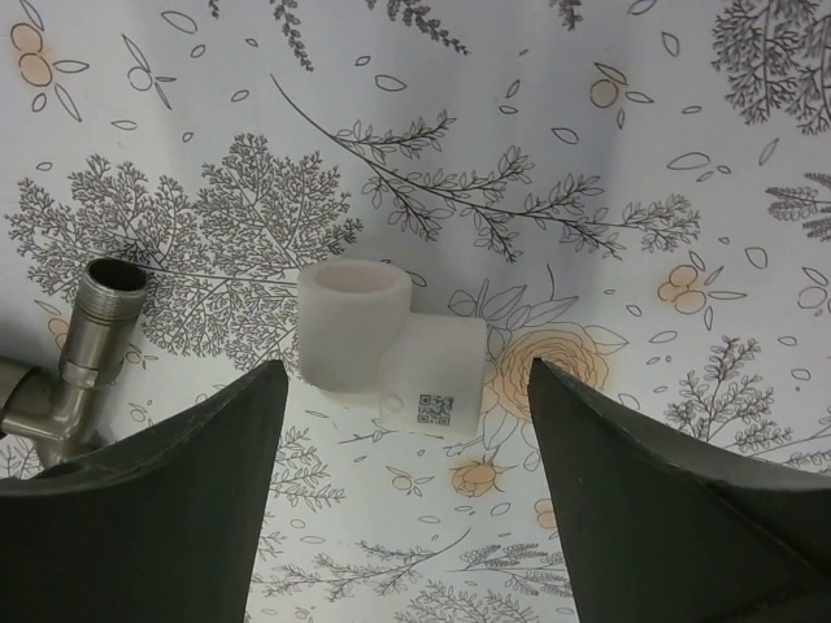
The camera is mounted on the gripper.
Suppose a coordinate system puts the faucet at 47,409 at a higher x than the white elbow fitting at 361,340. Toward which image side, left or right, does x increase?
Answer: left
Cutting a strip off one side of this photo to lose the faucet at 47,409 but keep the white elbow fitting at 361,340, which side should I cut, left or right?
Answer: left
